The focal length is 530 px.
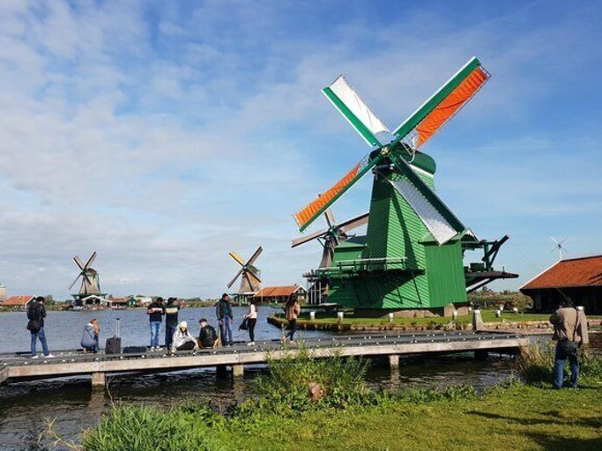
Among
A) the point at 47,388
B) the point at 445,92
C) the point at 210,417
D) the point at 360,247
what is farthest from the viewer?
the point at 360,247

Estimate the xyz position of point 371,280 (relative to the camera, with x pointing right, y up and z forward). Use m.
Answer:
(5.68, -4.43, 42.29)

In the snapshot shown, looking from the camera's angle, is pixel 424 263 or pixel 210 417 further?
pixel 424 263

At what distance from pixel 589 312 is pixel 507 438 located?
130 feet

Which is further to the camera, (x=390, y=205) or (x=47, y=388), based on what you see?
(x=390, y=205)

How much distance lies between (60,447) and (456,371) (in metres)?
13.5

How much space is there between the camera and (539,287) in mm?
45309

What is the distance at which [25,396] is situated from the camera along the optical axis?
15.9m

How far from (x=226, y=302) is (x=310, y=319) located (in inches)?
1151

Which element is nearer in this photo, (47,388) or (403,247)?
(47,388)

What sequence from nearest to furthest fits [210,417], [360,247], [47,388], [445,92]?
[210,417] → [47,388] → [445,92] → [360,247]

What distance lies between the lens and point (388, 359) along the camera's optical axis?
66.1ft

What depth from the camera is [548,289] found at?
4573cm

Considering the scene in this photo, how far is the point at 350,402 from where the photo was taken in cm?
1075

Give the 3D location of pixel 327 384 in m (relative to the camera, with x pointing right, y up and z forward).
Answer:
(0.58, -3.45, 11.42)

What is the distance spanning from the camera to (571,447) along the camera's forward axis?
729cm

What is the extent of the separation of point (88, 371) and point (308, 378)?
8.22 metres

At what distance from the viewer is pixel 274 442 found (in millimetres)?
8172

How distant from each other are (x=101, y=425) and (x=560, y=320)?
9392 mm

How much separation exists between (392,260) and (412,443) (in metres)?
32.2

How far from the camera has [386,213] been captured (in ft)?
135

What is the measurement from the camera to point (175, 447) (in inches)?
231

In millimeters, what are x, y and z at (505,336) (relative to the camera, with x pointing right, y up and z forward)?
(8422, -4589, 21562)
